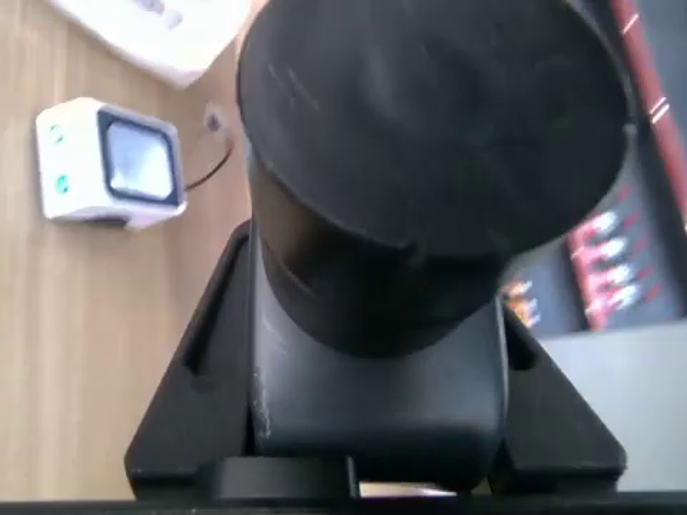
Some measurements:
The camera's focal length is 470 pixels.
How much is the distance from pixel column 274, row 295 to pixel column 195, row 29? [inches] 25.4 inches
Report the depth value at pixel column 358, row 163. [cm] 4.3 centimeters
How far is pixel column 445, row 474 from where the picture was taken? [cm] 7.4 centimeters
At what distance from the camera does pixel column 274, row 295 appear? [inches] 2.8 inches
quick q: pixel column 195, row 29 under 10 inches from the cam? No
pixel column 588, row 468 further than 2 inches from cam Yes
